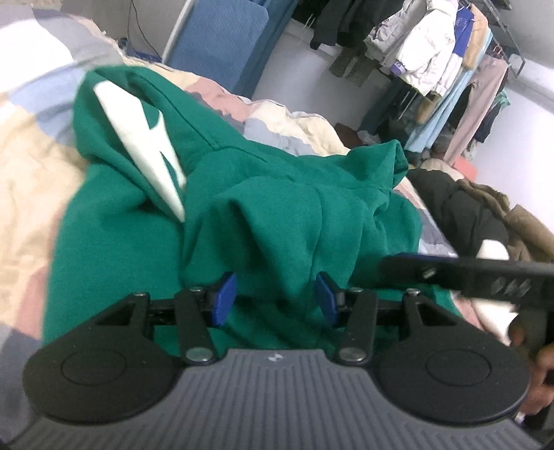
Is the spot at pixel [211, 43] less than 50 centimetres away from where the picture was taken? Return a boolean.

false

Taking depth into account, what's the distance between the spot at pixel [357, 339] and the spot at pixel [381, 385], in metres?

0.02 metres

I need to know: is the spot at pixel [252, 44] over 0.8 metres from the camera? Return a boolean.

true

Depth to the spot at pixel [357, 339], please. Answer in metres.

0.07 metres

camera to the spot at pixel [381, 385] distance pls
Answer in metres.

0.05 metres

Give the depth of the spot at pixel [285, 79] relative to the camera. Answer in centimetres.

220 centimetres

